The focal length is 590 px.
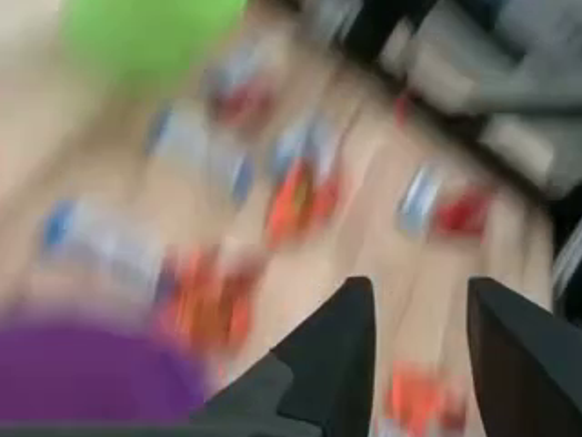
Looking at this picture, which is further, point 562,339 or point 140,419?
point 140,419

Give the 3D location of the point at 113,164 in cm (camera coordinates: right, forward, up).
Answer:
(-13.4, 47.4, 4.2)

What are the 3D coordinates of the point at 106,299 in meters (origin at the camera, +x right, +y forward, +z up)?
(-0.120, 0.409, -0.053)

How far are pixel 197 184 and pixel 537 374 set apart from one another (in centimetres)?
45.1

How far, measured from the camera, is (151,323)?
16.23 inches

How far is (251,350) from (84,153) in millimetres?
195

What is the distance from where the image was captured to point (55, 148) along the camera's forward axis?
18.01 inches

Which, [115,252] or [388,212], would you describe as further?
[388,212]

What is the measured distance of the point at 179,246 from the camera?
0.462m

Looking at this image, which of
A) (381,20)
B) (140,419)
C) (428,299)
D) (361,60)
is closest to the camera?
(140,419)

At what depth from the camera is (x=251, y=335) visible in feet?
1.464

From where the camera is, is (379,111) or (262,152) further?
(379,111)

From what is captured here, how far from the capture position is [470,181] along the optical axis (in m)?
0.736

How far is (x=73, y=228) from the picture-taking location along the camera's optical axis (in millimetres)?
425

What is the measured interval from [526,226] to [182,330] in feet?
1.667

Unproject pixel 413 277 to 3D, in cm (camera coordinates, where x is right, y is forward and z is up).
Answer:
(12.2, 57.4, -5.8)

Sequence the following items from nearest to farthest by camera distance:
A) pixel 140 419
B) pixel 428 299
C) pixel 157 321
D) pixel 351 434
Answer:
pixel 351 434 < pixel 140 419 < pixel 157 321 < pixel 428 299

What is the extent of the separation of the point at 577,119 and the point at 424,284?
1.004 ft

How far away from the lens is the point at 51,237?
41.4 cm

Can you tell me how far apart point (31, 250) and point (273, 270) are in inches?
7.02

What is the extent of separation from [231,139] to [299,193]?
80 mm

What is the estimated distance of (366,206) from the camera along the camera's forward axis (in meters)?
0.601

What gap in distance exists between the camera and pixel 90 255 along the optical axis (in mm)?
418
